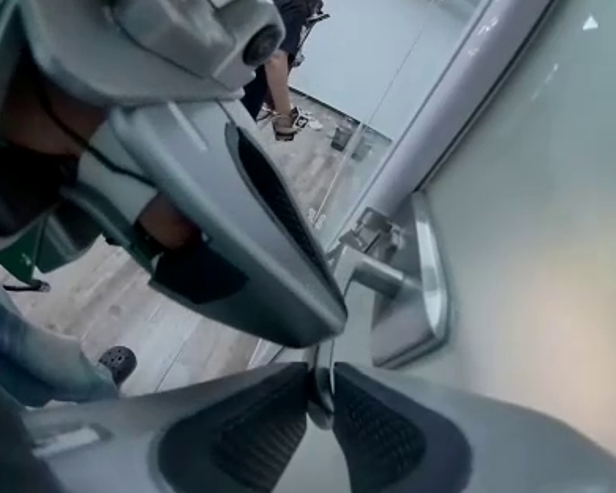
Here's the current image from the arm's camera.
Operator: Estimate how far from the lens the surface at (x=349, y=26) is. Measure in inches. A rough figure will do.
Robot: It's roughly 120 inches from the lens.
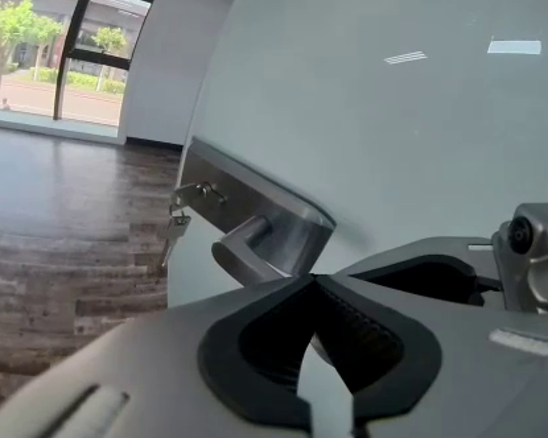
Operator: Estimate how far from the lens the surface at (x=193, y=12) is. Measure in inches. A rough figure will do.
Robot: It's roughly 57 inches from the lens.
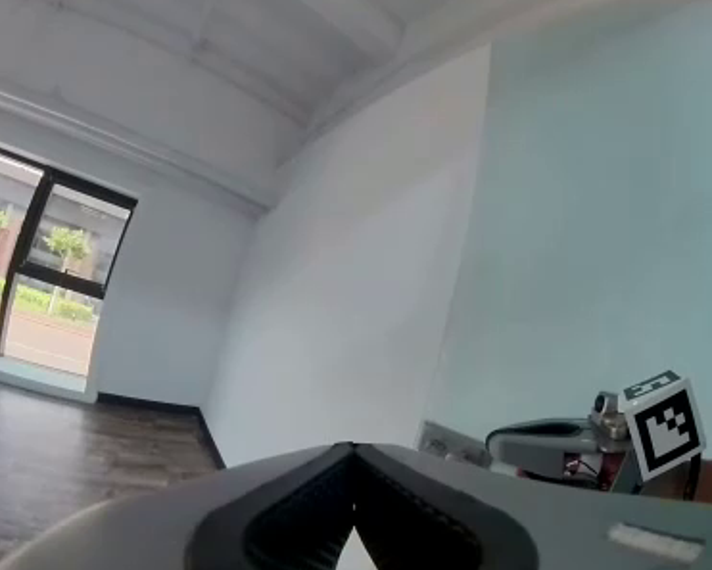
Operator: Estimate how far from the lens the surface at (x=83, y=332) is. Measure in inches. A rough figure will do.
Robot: It's roughly 76 inches from the lens.
